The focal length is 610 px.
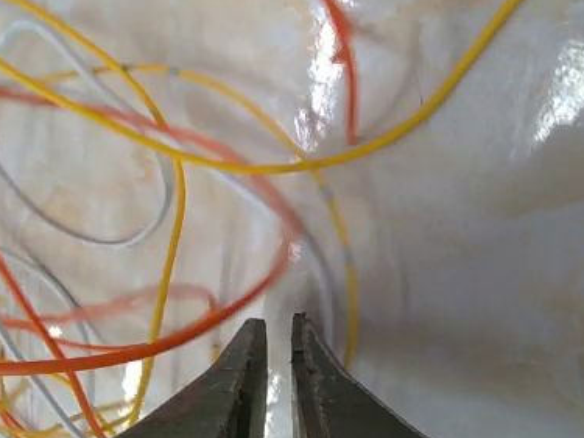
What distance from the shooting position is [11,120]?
0.658 ft

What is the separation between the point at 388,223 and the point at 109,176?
0.293 feet

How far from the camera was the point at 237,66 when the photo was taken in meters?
0.146

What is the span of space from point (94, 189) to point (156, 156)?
0.099 feet

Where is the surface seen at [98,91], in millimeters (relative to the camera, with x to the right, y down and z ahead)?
(-54, -36, 174)

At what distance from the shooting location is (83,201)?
0.622 feet

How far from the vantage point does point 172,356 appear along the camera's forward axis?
182 mm

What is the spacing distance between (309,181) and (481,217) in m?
0.040

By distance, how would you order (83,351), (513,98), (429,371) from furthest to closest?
1. (83,351)
2. (429,371)
3. (513,98)

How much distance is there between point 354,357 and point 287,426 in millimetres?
33

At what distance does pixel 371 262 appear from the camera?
13.7cm

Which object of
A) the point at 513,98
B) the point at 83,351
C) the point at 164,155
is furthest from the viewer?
the point at 83,351

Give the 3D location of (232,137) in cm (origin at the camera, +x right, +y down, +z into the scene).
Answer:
(-1.4, -2.0, 15.1)

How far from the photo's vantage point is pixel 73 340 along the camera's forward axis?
209 mm

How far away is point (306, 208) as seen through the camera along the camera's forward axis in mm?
143

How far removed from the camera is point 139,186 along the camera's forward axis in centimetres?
17.3

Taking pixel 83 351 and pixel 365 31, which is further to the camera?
pixel 83 351

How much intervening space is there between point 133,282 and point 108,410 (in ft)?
0.176

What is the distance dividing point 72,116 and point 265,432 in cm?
10.8

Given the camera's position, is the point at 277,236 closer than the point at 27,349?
Yes

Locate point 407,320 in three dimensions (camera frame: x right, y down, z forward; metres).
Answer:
(0.026, 0.023, 0.135)

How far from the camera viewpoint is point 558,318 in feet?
0.380

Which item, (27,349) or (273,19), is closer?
(273,19)
